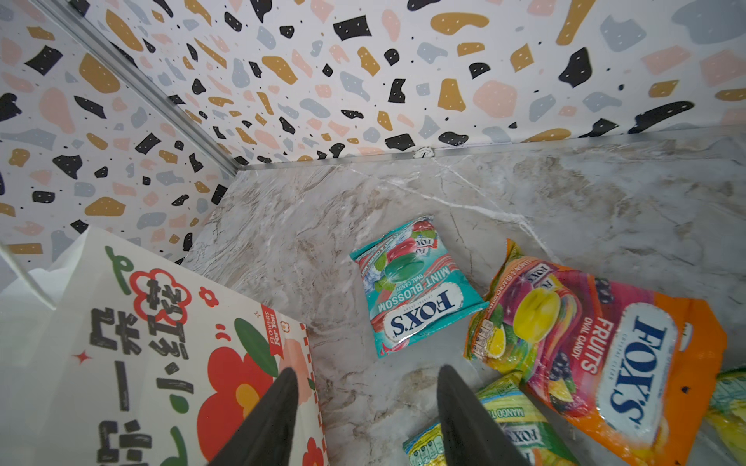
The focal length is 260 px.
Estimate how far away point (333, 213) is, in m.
0.48
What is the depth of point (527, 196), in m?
0.34
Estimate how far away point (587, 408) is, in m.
0.21
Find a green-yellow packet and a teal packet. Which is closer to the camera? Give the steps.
Green-yellow packet: at (527, 428), depth: about 20.8 cm
Teal packet: at (420, 293), depth: about 30.9 cm
Depths: 20.8 < 30.9
Closer to the camera: green-yellow packet
